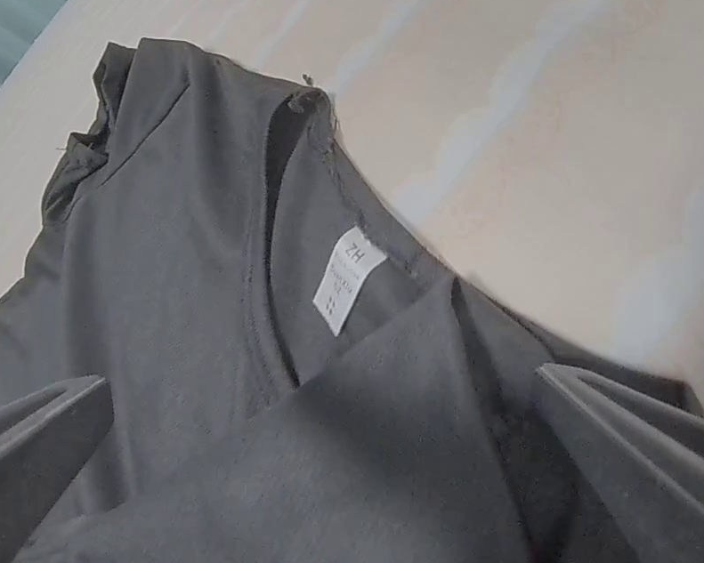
### Of the point at (533, 226) and the point at (22, 230), which is a longer way from the camera?
The point at (22, 230).

### From the camera, how far is the point at (607, 398)? Round it.
9 cm.

### Please tell me the depth of the point at (519, 312) as seen from the camera. Round it.
12 cm.

### Tell which is farther away: the point at (661, 198) or the point at (10, 120).
The point at (10, 120).

### How far from the camera would you say the point at (207, 274) is? Round it.
19 cm.

